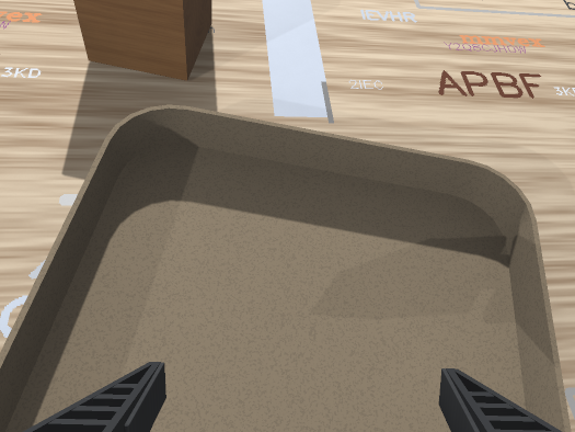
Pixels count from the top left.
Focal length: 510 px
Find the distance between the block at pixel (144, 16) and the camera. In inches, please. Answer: Depth: 10.1 inches.
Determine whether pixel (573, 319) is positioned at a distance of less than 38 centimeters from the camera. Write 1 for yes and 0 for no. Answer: 1
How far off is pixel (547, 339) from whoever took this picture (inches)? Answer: Close to 7.5 inches.
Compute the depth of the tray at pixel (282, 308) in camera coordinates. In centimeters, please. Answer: Around 20.9 centimeters.
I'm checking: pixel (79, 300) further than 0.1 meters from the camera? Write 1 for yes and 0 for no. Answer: 1
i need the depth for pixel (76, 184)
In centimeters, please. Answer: That's 23.7 centimeters.
